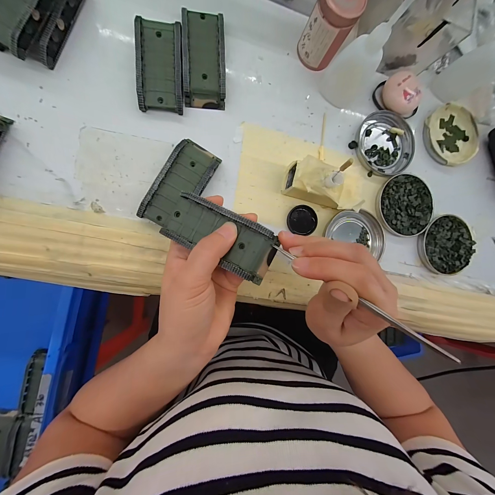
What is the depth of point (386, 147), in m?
0.28
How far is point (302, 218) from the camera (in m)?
0.26
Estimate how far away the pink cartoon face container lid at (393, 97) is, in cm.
27.7
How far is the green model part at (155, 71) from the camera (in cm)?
23.0
